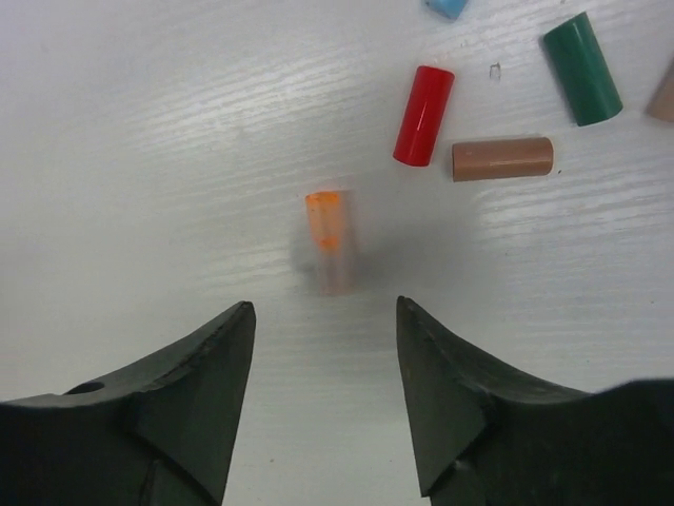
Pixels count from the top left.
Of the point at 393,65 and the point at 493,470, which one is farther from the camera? The point at 393,65
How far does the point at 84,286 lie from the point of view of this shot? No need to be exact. 20 centimetres
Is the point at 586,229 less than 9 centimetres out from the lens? No
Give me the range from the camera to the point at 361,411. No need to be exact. 19 centimetres
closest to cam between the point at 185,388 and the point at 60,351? The point at 185,388
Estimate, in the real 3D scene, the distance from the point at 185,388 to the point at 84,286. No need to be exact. 15 centimetres
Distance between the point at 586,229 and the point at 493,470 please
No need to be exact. 11 centimetres
